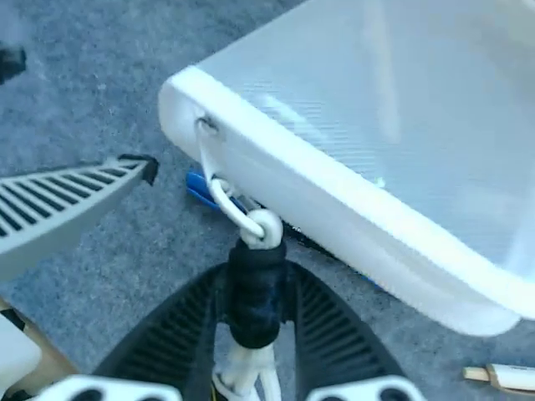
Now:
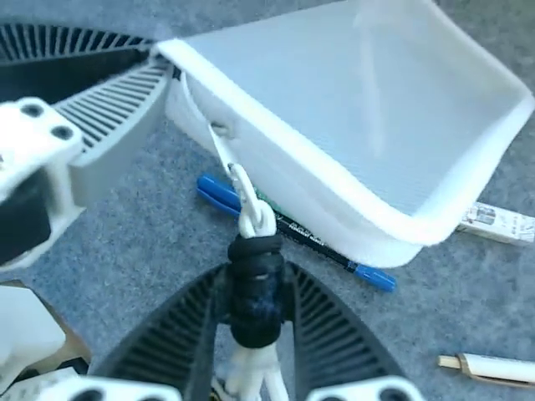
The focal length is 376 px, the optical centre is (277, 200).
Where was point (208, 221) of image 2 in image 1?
[201, 223]
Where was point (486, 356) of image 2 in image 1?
[516, 366]
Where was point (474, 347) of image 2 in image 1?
[503, 356]
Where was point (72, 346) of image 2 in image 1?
[60, 366]
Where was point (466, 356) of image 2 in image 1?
[495, 367]
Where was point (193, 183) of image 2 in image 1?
[182, 179]
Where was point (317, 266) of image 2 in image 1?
[325, 269]
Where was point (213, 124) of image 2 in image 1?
moved
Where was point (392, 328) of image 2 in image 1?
[411, 337]
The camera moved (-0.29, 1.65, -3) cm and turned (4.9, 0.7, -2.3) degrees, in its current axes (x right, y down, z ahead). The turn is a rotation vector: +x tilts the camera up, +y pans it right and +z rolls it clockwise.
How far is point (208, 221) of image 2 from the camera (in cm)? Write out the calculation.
Same point in image 1: (201, 223)
Lens distortion: small
Without the rotation = (201, 223) rotated by (-4.9, -0.7, 2.3) degrees = (194, 252)
Parallax in y = 252 - 221 = 31 px
Pixels from centre = 252 - 200 = 52 px
Depth = (focal length × move down - pixels from centre × move ahead) / parallax = (376 × 1.65 - 52 × (-3)) / 31 = (620.4 - (-156)) / 31 = 776.4 / 31 = 25.0 cm
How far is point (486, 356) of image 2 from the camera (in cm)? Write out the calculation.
Same point in image 1: (516, 366)
Lens distortion: small
Without the rotation = (516, 366) rotated by (-4.9, -0.7, 2.3) degrees = (512, 414)
Parallax in y = 414 - 356 = 58 px
Pixels from centre = 414 - 200 = 214 px
Depth = (focal length × move down - pixels from centre × move ahead) / parallax = (376 × 1.65 - 214 × (-3)) / 58 = (620.4 - (-642)) / 58 = 1262.4 / 58 = 21.8 cm
